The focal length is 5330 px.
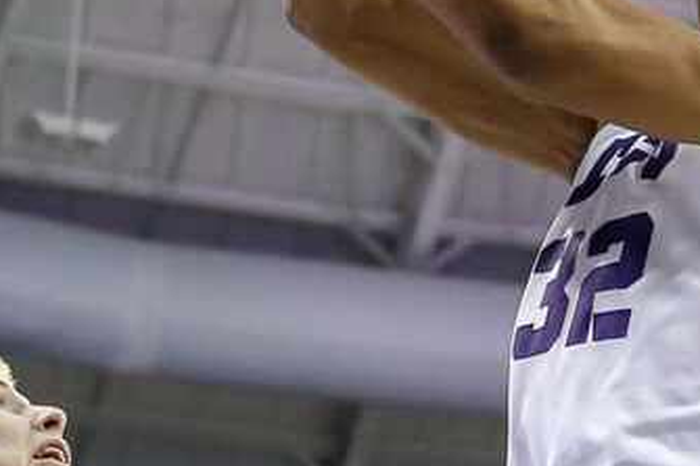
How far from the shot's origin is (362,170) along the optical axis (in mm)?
43864

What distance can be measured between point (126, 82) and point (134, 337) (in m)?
3.59

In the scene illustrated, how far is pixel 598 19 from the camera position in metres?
8.02

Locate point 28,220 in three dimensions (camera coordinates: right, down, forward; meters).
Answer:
(-2.38, -0.09, 39.51)

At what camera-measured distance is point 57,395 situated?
45830mm

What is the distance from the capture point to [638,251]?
8489 mm

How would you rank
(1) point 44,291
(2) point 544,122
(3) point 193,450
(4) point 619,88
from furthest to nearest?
1. (3) point 193,450
2. (1) point 44,291
3. (2) point 544,122
4. (4) point 619,88

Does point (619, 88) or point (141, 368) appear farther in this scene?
point (141, 368)

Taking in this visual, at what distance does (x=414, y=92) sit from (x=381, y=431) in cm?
3742

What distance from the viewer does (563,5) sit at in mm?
7982

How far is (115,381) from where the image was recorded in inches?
1817

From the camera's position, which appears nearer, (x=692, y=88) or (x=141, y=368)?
(x=692, y=88)

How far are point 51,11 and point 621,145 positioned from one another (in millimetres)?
31879

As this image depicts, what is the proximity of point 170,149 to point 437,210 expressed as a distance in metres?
2.34

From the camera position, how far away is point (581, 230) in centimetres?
873

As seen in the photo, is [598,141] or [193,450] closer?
[598,141]

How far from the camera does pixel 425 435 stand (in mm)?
47319

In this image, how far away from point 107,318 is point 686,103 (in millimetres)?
30979

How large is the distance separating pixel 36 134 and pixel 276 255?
7.46 ft

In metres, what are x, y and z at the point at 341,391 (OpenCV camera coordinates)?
(-0.06, 1.21, 40.53)

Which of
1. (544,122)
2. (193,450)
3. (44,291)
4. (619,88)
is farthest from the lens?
(193,450)

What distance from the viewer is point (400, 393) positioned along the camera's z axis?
40.4 m

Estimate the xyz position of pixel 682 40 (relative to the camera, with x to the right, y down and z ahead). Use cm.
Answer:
(50, -29, 807)
